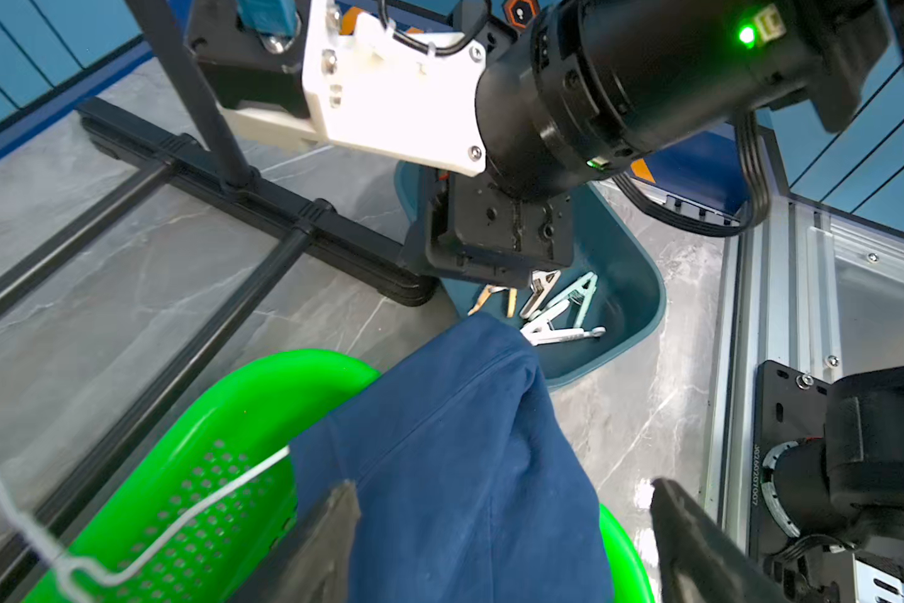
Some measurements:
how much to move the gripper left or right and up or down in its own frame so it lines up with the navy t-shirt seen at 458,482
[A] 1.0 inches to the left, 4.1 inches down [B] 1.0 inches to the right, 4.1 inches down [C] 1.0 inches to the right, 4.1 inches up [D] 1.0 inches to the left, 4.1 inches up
A
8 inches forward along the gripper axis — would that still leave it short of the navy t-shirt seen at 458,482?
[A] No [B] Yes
A
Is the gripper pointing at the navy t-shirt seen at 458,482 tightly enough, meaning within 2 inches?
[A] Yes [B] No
B
